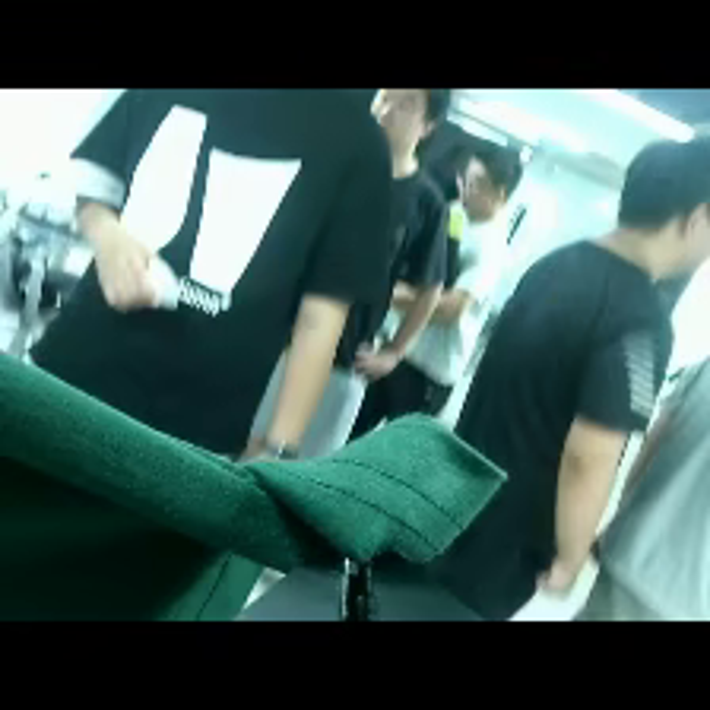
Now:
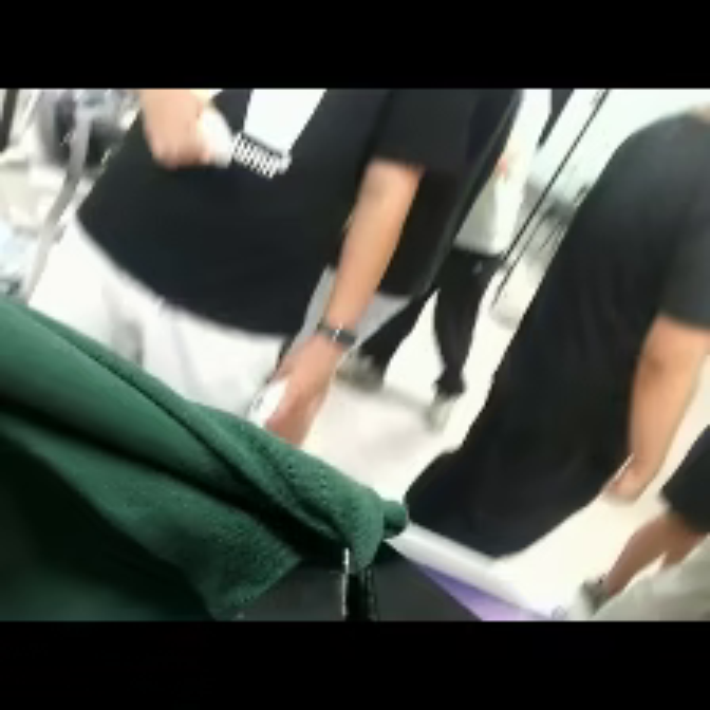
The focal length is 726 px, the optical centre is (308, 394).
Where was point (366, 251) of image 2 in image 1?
[304, 377]
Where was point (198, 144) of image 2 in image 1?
[147, 290]
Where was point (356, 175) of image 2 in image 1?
[292, 310]
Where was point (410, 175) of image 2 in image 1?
[340, 308]
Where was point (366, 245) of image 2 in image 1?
[304, 371]
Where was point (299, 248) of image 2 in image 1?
[244, 376]
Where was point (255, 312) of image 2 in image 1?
[205, 436]
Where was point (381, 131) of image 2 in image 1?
[312, 271]
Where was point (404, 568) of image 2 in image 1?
on the gripper
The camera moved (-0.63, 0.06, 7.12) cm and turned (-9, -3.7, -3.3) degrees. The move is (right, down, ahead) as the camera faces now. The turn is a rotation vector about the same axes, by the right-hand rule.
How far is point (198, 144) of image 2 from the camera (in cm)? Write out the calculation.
In image 1: (147, 290)
Lens distortion: small
Corrected for the turn = (147, 290) rotated by (9, 3.7, 3.3) degrees = (200, 164)
Parallax in y = 164 - 144 = 20 px
Pixels from centre = 164 - 394 = -230 px
Depth = (focal length · move down - pixels from centre · move ahead) / parallax = (726 · 0.06 - (-230) · 7.12) / 20 = (43.56 - (-1637.6)) / 20 = 1681.16 / 20 = 84.1 cm
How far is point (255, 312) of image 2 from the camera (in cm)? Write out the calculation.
In image 1: (205, 436)
Lens distortion: small
Corrected for the turn = (205, 436) rotated by (9, 3.7, 3.3) degrees = (253, 317)
Parallax in y = 317 - 312 = 5 px, too small to triangulate
Depth by eye ≈ 99.9 cm
